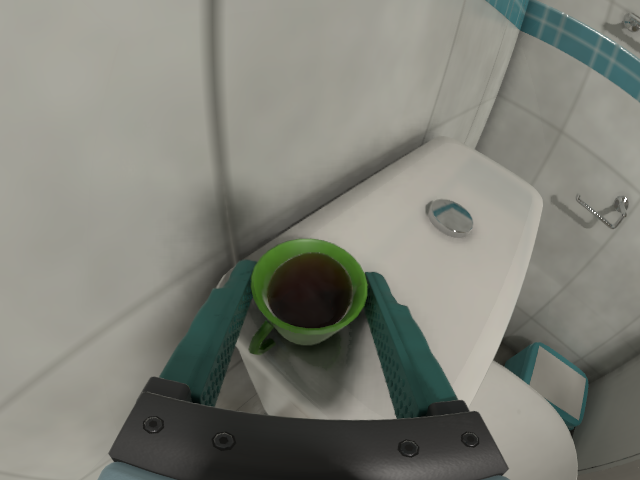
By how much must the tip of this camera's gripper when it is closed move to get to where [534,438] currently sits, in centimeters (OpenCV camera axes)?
(42.4, 36.4, 21.0)

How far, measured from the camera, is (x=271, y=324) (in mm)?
129

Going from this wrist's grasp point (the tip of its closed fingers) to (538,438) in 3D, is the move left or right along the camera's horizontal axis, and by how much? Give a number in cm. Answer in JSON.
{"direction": "right", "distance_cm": 43.5}

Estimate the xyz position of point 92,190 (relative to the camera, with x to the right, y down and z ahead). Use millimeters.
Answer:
(-96, -21, 98)

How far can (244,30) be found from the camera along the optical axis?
0.108m

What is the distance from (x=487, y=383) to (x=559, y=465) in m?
0.270

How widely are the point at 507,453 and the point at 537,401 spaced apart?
142 millimetres

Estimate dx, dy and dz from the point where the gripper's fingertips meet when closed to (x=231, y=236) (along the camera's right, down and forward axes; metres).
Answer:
(-0.053, -0.025, 0.025)

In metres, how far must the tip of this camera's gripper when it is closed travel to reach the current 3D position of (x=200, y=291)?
0.086

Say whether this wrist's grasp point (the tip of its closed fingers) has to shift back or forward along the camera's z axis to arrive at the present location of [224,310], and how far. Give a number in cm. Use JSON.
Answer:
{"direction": "back", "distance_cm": 5.8}

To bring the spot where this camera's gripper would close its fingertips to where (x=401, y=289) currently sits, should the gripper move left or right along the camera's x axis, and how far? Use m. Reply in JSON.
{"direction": "right", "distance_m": 0.059}

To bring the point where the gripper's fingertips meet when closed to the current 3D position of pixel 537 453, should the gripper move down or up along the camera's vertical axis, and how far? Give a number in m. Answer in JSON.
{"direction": "down", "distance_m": 0.389}

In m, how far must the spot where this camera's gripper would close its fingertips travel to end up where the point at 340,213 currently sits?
0.080

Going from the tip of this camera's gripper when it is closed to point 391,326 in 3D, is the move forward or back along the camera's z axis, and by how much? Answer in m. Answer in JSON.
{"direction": "back", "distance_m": 0.054}

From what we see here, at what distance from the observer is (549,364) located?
746 millimetres

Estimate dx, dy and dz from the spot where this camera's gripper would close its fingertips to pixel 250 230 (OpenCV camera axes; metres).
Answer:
(-0.043, -0.029, 0.037)

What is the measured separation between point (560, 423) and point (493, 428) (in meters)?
0.199

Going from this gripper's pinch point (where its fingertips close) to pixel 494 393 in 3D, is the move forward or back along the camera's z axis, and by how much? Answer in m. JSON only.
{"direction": "forward", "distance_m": 0.282}

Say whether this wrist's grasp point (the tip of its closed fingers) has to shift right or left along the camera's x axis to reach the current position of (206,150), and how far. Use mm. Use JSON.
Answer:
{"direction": "left", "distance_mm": 51}

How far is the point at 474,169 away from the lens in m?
0.314
